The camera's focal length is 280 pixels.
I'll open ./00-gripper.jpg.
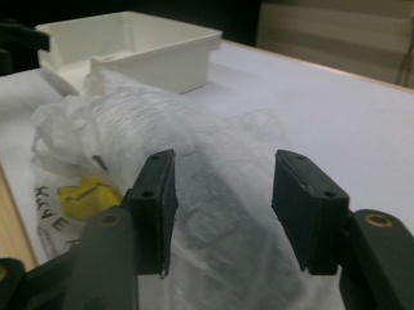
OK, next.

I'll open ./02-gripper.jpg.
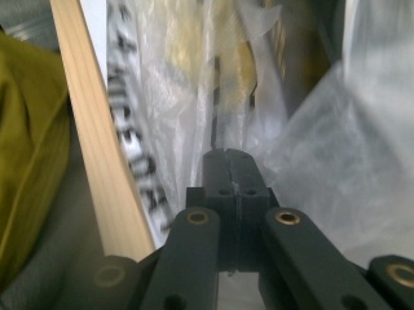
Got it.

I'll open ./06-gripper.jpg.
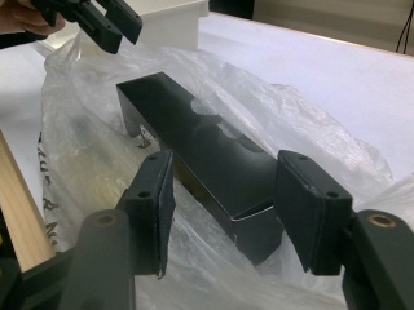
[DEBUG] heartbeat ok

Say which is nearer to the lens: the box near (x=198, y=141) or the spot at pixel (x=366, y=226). The spot at pixel (x=366, y=226).
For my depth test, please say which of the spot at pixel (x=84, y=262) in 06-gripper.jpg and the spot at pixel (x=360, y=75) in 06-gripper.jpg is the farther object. The spot at pixel (x=360, y=75) in 06-gripper.jpg.
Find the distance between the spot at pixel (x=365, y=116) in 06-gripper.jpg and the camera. Around 30.0 centimetres.
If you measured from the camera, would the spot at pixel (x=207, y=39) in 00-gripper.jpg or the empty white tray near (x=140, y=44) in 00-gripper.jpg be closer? The spot at pixel (x=207, y=39) in 00-gripper.jpg.
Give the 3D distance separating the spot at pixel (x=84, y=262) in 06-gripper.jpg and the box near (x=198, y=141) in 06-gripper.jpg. Around 13.1 centimetres.
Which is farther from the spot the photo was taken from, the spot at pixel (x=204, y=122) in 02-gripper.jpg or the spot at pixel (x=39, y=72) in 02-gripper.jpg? The spot at pixel (x=39, y=72) in 02-gripper.jpg.
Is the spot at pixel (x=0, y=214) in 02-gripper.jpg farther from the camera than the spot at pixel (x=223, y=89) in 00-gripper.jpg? No.
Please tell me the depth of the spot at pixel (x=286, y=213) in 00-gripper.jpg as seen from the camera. Around 9.2 centimetres.
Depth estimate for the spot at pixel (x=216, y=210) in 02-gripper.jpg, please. Around 8.3 centimetres.
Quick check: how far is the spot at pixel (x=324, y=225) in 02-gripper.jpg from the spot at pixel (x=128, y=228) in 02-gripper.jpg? Around 10.4 centimetres.
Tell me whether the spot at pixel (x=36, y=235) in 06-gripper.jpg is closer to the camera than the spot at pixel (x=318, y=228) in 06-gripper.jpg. No.
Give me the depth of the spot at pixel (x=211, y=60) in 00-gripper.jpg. Around 56.9 centimetres.
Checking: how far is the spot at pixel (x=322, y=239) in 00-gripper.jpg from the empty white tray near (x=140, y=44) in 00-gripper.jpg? Around 60.2 centimetres.
